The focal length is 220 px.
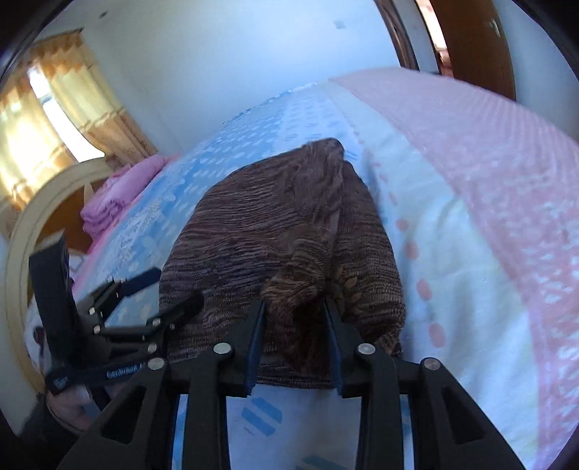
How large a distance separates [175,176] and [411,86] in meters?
0.838

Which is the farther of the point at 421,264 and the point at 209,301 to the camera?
the point at 209,301

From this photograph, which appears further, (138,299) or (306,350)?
(138,299)

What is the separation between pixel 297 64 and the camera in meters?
1.522

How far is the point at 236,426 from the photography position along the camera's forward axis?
11.5 cm

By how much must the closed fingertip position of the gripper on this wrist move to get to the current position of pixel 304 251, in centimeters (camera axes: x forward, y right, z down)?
(1.0, 0.6, -3.5)

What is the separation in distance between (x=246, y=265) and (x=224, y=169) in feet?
1.242

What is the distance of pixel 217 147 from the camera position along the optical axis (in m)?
0.699

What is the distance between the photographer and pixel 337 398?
10.6 centimetres

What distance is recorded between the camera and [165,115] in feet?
5.934

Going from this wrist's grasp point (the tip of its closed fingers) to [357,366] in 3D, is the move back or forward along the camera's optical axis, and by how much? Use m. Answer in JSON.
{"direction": "back", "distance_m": 0.060}

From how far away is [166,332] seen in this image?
0.134m

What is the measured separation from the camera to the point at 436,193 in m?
0.179

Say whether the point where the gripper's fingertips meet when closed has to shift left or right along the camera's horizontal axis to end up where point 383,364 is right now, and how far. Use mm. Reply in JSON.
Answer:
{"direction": "right", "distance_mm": 31}

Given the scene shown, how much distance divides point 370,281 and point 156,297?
11.13 inches

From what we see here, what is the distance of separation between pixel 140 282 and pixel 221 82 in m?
2.241

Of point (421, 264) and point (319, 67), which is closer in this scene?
point (421, 264)

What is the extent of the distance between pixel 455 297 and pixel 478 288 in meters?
0.019

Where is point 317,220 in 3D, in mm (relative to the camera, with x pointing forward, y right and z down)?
(163, 19, -21)

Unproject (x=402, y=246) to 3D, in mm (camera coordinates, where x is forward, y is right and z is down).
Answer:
(161, 88, -2)

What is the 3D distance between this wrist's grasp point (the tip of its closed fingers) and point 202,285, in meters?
0.090

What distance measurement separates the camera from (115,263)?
0.459m

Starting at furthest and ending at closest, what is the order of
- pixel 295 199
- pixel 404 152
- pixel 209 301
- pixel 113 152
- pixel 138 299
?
pixel 113 152, pixel 138 299, pixel 404 152, pixel 295 199, pixel 209 301

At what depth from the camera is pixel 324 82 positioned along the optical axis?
2.940 ft

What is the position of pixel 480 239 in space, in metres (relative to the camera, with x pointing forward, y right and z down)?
(0.128, 0.148, -0.007)

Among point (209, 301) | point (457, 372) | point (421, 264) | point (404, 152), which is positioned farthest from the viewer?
point (404, 152)

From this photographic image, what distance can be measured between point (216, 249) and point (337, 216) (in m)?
0.105
